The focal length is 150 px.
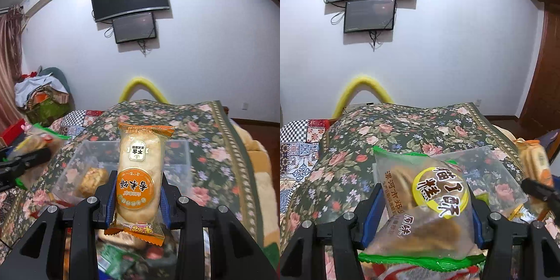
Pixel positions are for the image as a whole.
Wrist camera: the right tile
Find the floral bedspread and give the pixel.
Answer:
(397, 130)

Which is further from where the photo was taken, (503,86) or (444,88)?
(503,86)

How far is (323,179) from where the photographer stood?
11.69 inches

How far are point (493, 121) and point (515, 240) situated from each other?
2135mm

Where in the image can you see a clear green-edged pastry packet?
(422, 204)

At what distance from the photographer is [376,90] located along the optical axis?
1298 mm

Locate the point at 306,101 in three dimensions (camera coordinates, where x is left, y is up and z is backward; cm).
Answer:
(106.9, 37.2, -110.9)

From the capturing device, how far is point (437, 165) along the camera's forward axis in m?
0.099

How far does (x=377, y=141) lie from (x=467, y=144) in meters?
0.267

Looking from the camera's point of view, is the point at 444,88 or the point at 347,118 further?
the point at 444,88

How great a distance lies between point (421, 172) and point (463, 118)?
0.543m

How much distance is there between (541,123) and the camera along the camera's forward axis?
1.570 meters

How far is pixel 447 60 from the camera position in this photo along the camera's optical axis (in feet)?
4.330

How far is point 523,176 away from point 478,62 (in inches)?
57.80

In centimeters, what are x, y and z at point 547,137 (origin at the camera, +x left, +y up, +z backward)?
(-146.4, 5.5, -130.2)

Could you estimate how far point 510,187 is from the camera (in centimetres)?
28.5

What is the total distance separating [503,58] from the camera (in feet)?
4.699

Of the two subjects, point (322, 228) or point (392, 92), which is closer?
point (322, 228)

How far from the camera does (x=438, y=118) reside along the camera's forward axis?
2.005 ft
